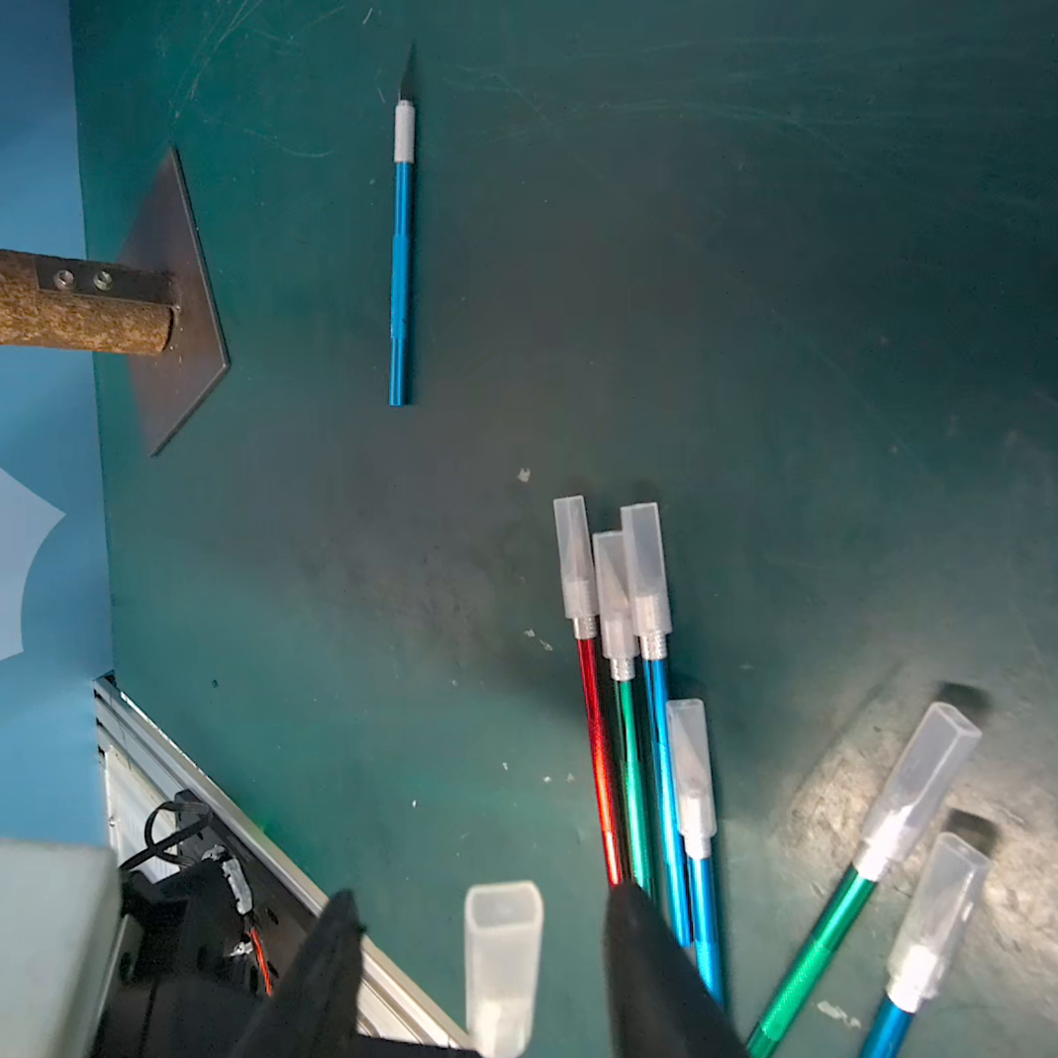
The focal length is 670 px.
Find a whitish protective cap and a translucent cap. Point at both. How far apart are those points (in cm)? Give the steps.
Whitish protective cap: pixel (940, 748), depth ≈ 16.5 cm
Translucent cap: pixel (947, 897), depth ≈ 16.8 cm
Gap in the image plane ≈ 3.6 cm
Depth gap = 16.8 − 16.5 = 0.3 cm
Total distance = √(gap in the image plane² + depth gap²) = √(3.6² + 0.3²) = 3.6 cm
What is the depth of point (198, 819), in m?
0.499
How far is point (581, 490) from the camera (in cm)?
23.9
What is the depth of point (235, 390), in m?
0.404
